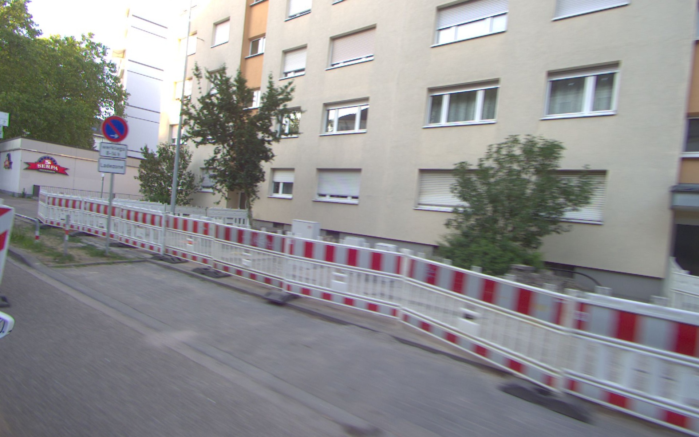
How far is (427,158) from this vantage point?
41.2ft

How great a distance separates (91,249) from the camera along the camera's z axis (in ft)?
30.1

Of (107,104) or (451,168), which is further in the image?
(107,104)

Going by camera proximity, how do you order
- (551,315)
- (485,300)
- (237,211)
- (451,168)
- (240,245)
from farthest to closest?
(237,211) → (451,168) → (240,245) → (485,300) → (551,315)

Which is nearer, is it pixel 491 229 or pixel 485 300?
pixel 485 300

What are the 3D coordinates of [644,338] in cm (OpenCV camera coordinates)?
(255, 92, 312)

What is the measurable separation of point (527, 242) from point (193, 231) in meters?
7.58

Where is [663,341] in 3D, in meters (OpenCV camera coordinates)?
(2.65, 0.92, 3.04)

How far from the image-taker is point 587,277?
932 centimetres

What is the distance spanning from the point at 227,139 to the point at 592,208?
11940 mm

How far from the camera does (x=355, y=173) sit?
1465 centimetres

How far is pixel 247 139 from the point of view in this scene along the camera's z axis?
12.1 meters

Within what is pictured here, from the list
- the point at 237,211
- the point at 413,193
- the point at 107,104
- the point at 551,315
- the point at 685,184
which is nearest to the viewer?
the point at 551,315

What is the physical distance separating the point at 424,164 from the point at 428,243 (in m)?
2.68

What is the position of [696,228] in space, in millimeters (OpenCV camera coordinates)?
(8574, -1, 8910)

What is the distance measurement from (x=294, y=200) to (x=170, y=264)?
8.74 meters

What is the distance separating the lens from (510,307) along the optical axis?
3.83 m

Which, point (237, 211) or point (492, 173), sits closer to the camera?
point (492, 173)

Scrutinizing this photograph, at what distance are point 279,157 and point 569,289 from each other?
42.6 feet

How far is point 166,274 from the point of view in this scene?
24.4ft

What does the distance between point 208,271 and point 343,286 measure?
9.22 ft

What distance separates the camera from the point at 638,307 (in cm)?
901

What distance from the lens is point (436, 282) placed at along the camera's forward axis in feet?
15.0
